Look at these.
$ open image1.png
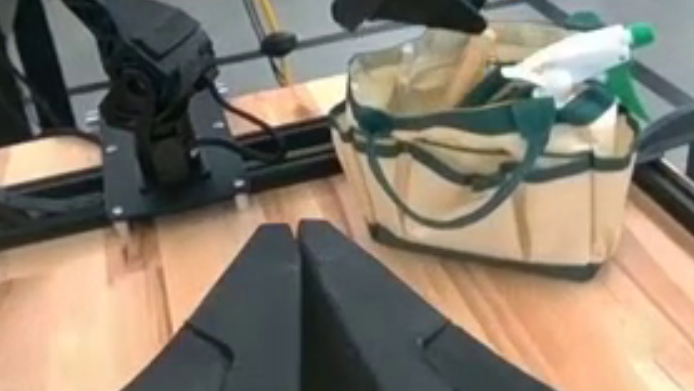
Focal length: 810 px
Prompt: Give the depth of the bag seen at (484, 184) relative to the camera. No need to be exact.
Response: ~22 inches

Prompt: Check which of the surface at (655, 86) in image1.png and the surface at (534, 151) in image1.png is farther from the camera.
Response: the surface at (655, 86) in image1.png

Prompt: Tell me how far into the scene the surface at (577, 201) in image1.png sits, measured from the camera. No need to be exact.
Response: ~22 inches

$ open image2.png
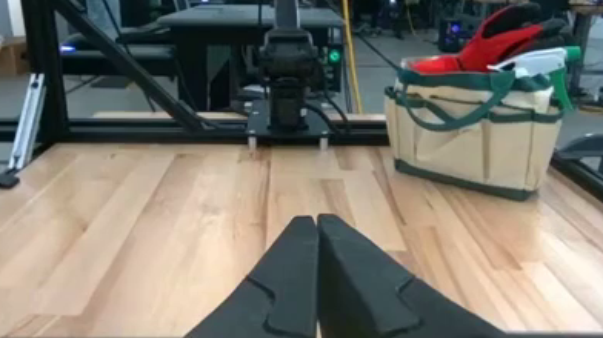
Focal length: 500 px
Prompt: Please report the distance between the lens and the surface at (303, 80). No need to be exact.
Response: ~29 inches

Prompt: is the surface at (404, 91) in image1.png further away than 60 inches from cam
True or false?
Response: false

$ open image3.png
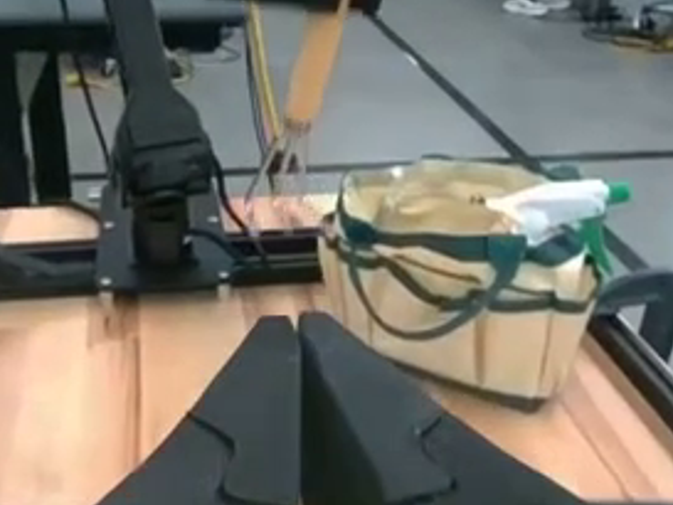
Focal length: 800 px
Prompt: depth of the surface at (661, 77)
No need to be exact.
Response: ~166 inches

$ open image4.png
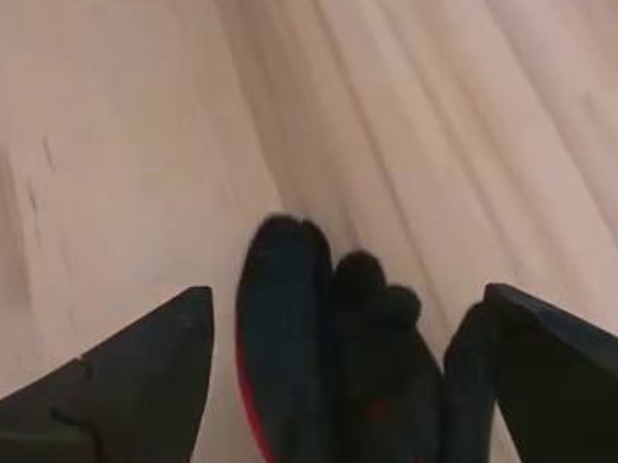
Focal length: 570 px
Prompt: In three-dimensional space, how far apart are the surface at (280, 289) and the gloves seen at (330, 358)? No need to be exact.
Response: ~1 inch

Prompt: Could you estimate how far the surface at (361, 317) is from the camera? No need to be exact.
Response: ~8 inches

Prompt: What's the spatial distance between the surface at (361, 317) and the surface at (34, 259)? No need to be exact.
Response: ~5 inches

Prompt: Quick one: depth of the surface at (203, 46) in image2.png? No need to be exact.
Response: ~47 inches

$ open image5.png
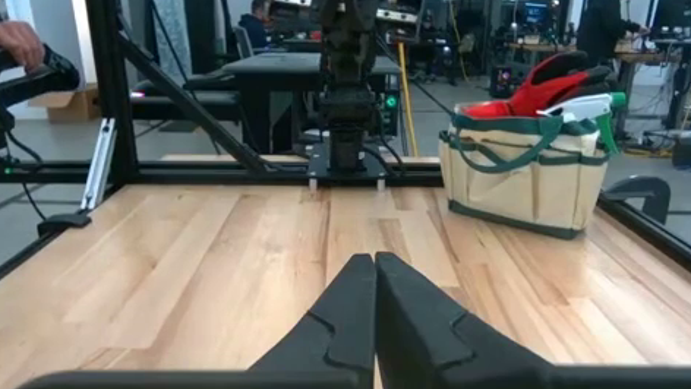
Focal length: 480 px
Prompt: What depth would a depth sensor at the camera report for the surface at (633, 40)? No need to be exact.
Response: ~180 inches

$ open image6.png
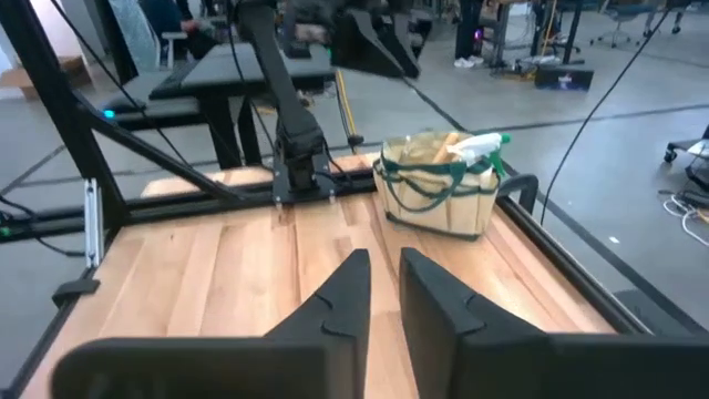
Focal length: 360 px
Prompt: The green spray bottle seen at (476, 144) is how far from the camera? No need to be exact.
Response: ~22 inches

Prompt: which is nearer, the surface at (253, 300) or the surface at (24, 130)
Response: the surface at (253, 300)

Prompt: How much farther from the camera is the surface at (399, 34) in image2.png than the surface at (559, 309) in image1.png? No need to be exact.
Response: 200 inches

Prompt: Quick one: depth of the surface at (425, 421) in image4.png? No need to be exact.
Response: ~8 inches

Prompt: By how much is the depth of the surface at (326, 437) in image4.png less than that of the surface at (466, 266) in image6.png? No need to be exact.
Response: 15 inches

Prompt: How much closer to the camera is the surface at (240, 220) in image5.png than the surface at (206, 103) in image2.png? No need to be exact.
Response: 25 inches

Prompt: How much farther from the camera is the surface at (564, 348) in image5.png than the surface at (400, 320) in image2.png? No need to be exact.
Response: 13 inches

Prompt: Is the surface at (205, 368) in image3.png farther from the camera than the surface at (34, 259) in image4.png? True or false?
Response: true

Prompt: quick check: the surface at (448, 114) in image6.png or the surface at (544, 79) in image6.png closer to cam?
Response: the surface at (448, 114) in image6.png

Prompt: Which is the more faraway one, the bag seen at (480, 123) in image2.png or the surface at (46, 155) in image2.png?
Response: the surface at (46, 155) in image2.png

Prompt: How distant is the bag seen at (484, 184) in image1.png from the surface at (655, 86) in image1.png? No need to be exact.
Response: ~85 inches

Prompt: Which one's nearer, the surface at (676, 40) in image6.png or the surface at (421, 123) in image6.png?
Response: the surface at (421, 123) in image6.png

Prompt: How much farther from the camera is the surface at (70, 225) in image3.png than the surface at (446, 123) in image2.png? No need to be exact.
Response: 9 inches

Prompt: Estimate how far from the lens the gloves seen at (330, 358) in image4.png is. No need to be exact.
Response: ~8 inches

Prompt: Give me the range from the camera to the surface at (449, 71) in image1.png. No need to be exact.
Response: ~25 inches

